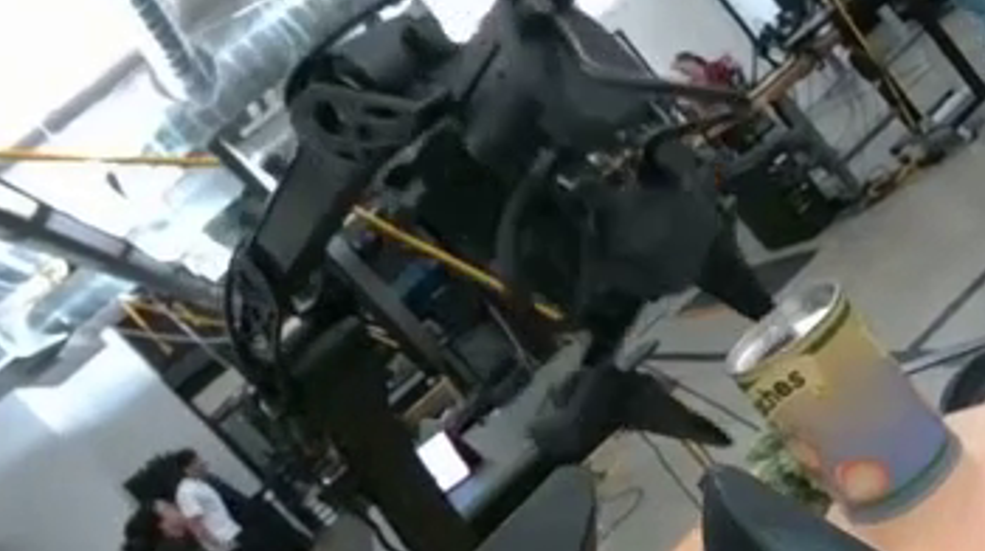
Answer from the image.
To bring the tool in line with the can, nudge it right.
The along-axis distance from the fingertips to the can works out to 286 millimetres.
